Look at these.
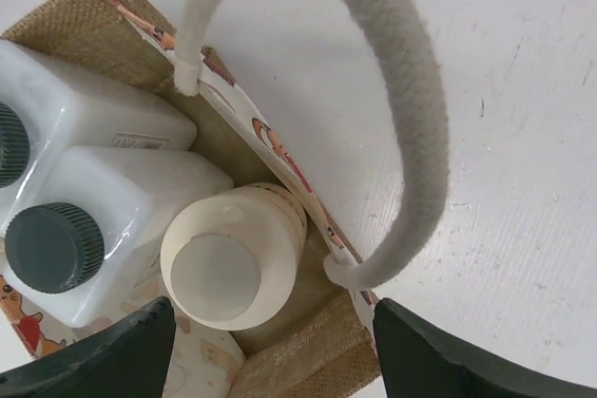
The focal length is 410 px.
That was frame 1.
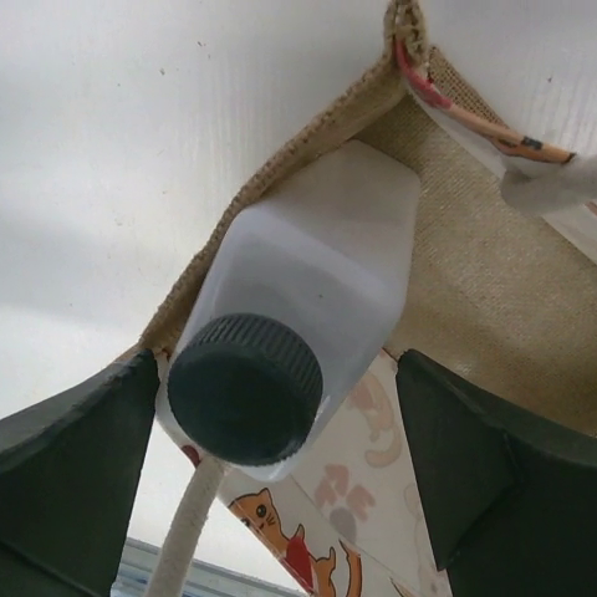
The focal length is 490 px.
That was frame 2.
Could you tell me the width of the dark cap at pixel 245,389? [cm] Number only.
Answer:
3.4
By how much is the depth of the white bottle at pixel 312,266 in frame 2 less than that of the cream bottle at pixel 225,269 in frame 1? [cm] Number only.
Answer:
6.8
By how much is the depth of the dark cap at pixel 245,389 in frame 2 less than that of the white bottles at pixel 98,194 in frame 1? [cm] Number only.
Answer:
6.1
